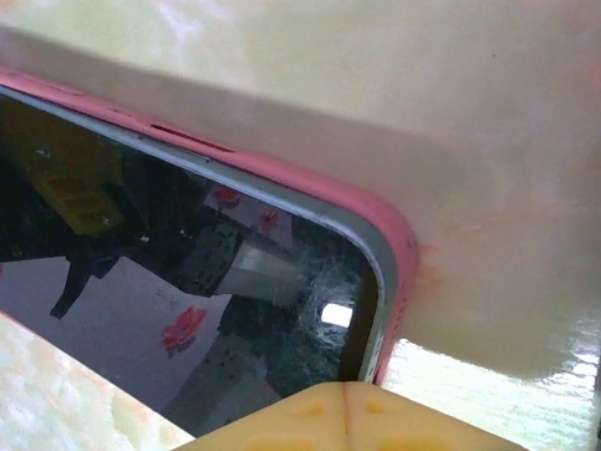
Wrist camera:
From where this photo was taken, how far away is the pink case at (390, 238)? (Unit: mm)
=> 86 mm
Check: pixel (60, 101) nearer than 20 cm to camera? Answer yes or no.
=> Yes
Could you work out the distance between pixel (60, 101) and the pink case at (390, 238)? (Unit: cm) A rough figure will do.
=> 8 cm
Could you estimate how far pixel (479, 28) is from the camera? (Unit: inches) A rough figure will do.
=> 3 in
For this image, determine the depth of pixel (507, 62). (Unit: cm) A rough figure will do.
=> 8 cm
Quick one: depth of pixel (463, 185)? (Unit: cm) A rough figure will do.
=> 9 cm
